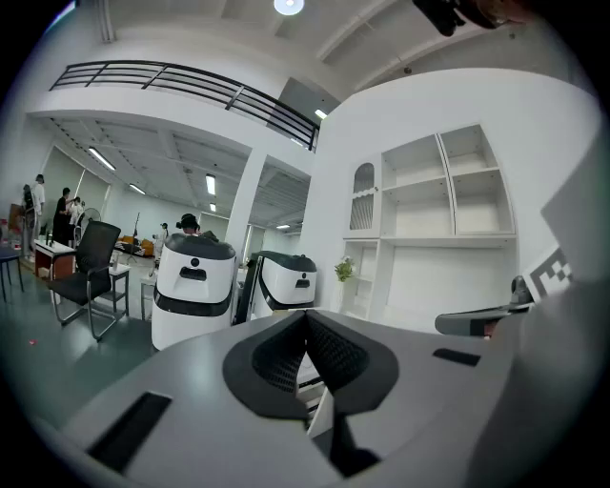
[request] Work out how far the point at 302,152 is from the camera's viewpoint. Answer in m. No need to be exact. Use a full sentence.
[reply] The estimated depth of the point at 302,152 from the camera is 2.1 metres.
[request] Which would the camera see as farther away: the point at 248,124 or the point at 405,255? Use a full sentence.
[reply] Of the point at 248,124 and the point at 405,255, the one farther from the camera is the point at 248,124.
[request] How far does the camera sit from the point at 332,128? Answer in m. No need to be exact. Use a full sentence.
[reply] The camera sees the point at 332,128 at a depth of 2.0 metres.
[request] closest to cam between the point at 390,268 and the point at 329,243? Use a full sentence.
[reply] In the comparison between the point at 390,268 and the point at 329,243, the closer to the camera is the point at 390,268.
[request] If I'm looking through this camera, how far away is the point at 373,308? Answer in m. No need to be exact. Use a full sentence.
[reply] Measured from the camera, the point at 373,308 is 0.8 metres away.
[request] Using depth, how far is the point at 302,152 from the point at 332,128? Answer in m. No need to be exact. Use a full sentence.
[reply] The point at 302,152 and the point at 332,128 sit about 0.7 metres from each other.
